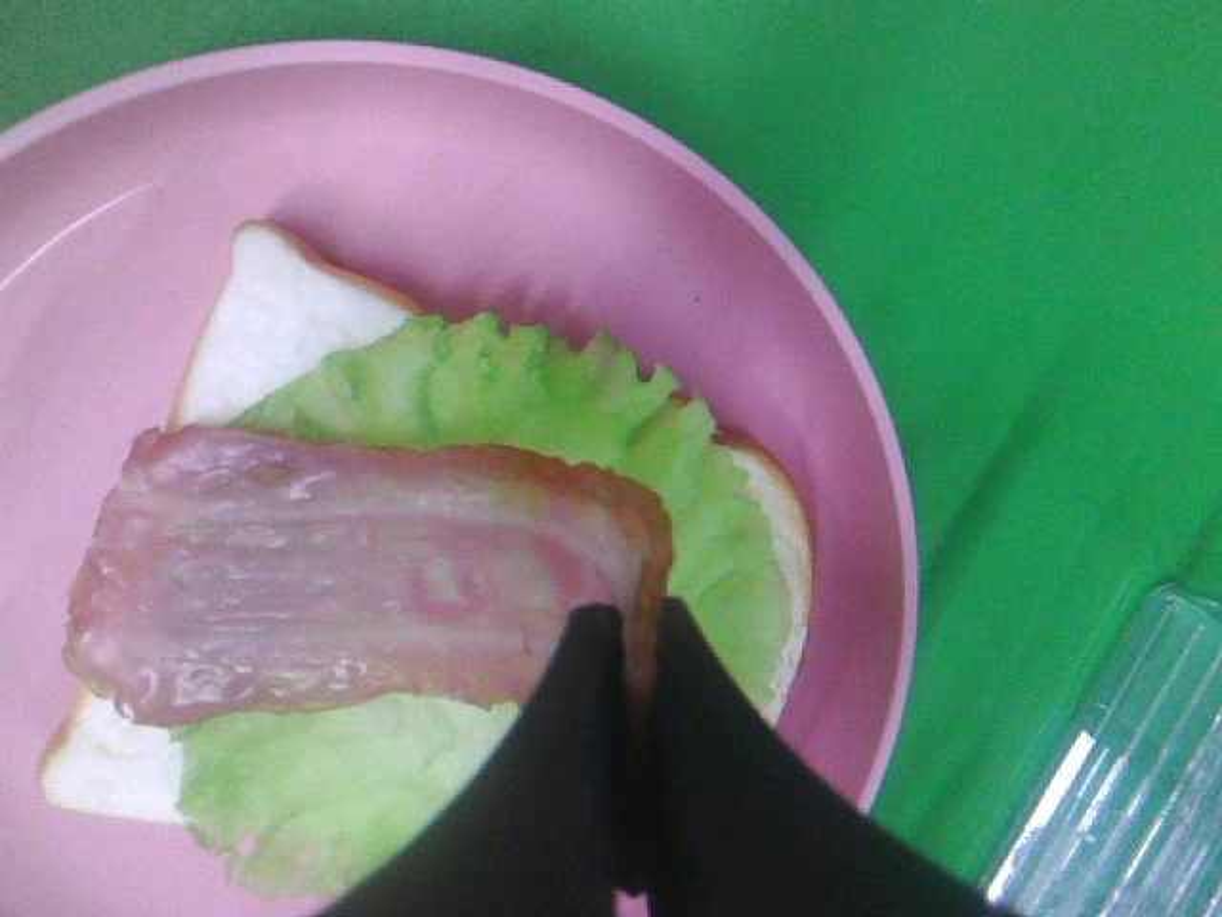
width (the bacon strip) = 0.038 m
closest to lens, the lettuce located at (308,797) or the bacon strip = the bacon strip
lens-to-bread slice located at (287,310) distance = 0.164 m
